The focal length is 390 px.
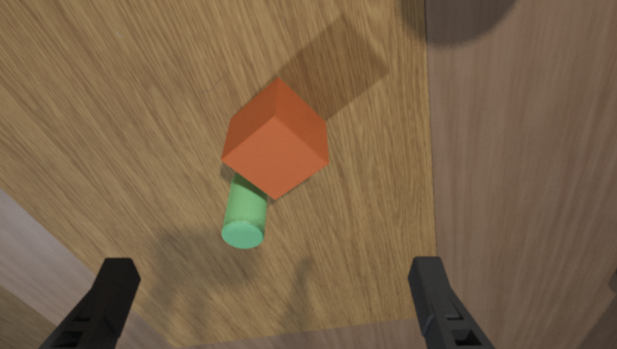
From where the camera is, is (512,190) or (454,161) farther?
(512,190)

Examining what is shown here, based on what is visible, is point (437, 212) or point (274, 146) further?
point (437, 212)

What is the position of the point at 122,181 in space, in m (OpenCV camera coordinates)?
(-0.166, 0.006, 0.344)

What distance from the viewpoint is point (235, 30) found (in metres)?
0.257

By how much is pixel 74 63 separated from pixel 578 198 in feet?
1.436

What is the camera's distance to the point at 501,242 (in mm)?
410

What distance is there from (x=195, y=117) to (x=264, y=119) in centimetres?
7.9

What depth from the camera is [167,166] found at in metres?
0.334

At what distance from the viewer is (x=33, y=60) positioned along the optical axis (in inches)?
10.57

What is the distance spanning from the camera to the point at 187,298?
475 millimetres

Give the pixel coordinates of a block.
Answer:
(276, 141)

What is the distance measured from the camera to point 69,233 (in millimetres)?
391

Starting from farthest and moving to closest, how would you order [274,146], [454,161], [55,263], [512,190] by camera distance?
[55,263] → [512,190] → [454,161] → [274,146]

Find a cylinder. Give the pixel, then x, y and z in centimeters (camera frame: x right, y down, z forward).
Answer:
[245,214], at (-4.8, 3.1, 29.8)

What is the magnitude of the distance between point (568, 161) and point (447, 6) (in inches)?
7.34

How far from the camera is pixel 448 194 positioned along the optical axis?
1.190 feet

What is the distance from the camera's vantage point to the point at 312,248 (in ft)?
1.350

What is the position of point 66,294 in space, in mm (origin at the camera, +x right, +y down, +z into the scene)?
(-296, 147, 468)

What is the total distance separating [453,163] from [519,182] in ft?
0.227
